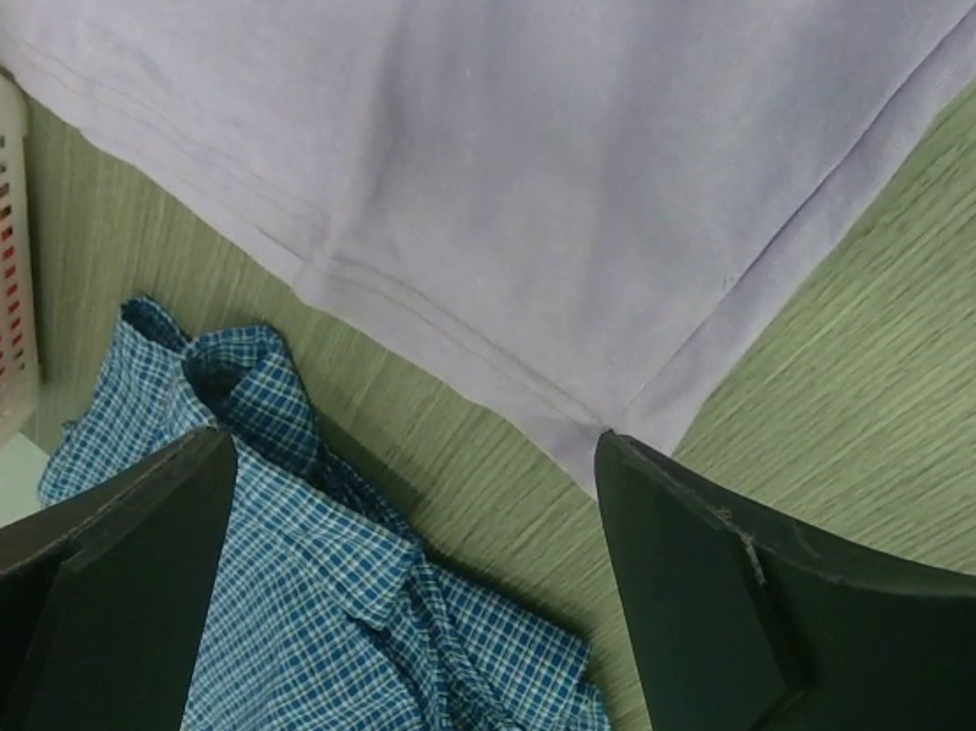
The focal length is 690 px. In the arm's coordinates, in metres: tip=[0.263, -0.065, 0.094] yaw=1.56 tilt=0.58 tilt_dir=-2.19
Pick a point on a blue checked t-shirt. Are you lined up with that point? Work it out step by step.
Blue checked t-shirt: pixel (351, 656)
Spot straight below the gripper: (540, 287)
Error right in the image ≈ -0.050 m
Error up in the image ≈ -0.162 m
Image right, in the arm's axes = (cos(yaw), sin(yaw)) = (cos(1.56), sin(1.56)) = (0.011, 1.000)
Image up, in the arm's axes = (-sin(yaw), cos(yaw)) = (-1.000, 0.011)
Move = error right · image right + error up · image up = -0.050 · (0.011, 1.000) + (-0.162) · (-1.000, 0.011) = (0.161, -0.052) m
Target = tip + move = (0.263, -0.065) + (0.161, -0.052) = (0.424, -0.117) m
Length of the move = √(0.161² + (-0.052)²) = 0.169 m
Lined up (within 0.02 m)? 0.169 ≥ 0.02, so no
